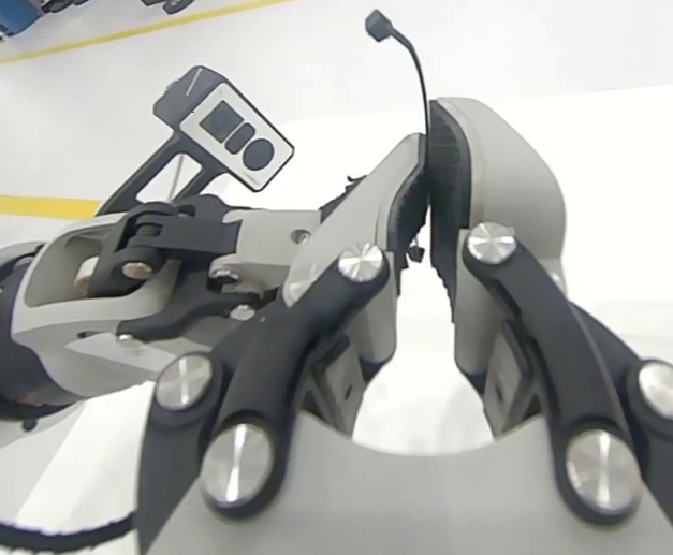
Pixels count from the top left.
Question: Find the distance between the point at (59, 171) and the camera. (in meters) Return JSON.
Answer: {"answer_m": 2.592}

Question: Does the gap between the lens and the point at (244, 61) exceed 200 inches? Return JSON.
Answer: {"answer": false}

